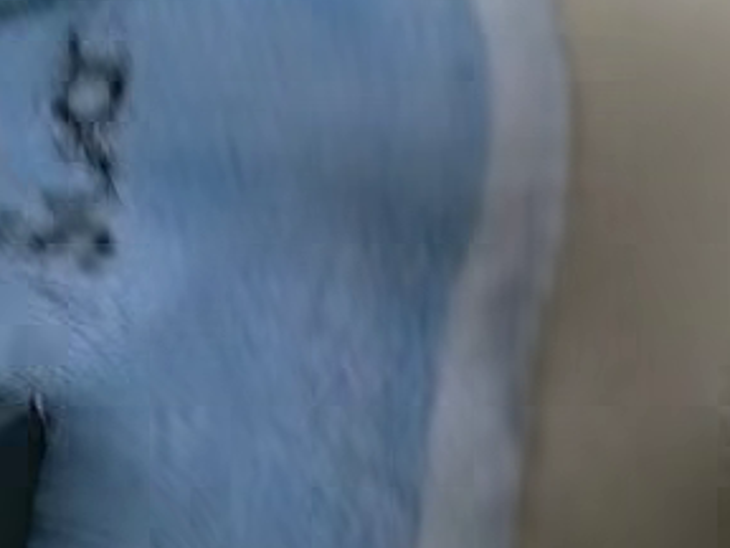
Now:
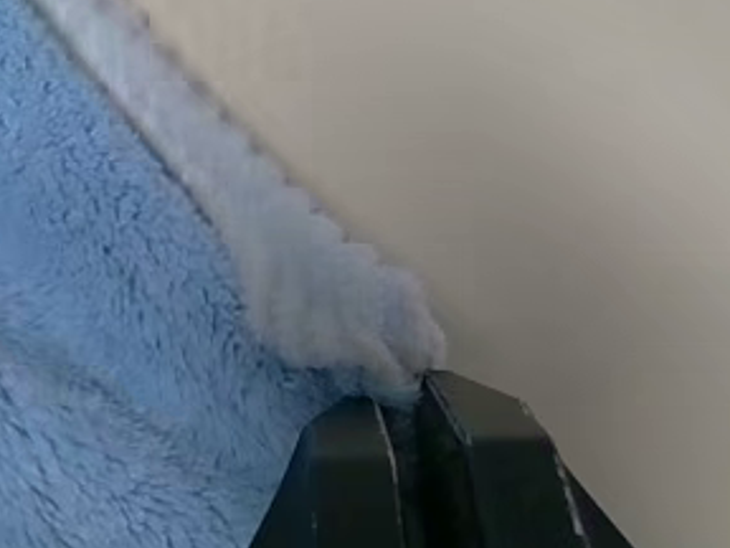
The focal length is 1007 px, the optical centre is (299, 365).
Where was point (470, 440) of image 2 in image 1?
on the gripper
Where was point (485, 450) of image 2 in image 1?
on the gripper
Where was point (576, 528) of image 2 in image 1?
on the gripper
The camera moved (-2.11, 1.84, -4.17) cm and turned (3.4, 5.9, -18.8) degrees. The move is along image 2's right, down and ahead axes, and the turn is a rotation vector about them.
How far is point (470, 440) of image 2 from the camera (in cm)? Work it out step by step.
Same point in image 1: it moves with the camera, so can't triangulate
Depth by eye ≈ 7.3 cm
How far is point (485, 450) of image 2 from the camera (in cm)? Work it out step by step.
Same point in image 1: it moves with the camera, so can't triangulate
Depth by eye ≈ 7.3 cm
